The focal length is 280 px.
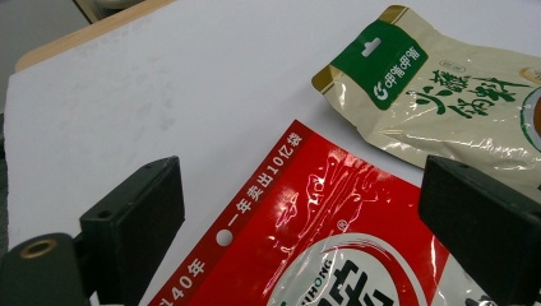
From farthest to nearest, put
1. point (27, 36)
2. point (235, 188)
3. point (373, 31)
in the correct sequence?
point (27, 36)
point (373, 31)
point (235, 188)

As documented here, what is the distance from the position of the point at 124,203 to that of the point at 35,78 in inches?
12.04

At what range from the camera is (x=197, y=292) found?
12.7cm

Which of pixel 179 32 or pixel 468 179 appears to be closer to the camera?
pixel 468 179

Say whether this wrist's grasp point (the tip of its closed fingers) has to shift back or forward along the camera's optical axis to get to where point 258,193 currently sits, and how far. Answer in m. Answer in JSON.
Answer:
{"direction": "forward", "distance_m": 0.037}

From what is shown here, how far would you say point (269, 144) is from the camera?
0.187 meters

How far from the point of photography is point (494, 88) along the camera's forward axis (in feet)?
0.569

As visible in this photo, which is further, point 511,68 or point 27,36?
point 27,36

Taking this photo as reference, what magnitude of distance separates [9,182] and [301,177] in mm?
217

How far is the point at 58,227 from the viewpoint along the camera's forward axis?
0.577 feet

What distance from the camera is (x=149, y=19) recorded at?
31.1cm

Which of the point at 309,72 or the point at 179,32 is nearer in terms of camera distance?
the point at 309,72

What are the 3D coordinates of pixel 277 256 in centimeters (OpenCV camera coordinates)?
(0.3, 5.1, 13.6)

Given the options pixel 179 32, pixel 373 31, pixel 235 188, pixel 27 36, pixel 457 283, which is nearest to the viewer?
pixel 457 283

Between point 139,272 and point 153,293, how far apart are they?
0.089m

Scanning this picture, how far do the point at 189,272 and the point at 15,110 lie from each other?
25.1cm

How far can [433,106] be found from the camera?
0.175 metres

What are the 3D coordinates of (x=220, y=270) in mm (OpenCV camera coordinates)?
(-24, 56, 132)

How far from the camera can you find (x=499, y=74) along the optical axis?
7.13 inches

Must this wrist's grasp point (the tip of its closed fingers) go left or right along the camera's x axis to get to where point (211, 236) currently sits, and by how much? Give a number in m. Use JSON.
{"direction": "left", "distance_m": 0.039}

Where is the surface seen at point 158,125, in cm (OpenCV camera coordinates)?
(-8.7, -2.1, 21.4)

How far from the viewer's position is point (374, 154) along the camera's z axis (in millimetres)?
169

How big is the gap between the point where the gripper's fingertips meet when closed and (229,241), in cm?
5.4

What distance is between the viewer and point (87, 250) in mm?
63

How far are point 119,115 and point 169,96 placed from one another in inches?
1.70

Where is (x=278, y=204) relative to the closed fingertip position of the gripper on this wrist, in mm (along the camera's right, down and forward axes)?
(-5, 20, 34)

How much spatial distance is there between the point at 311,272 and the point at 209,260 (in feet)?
0.161
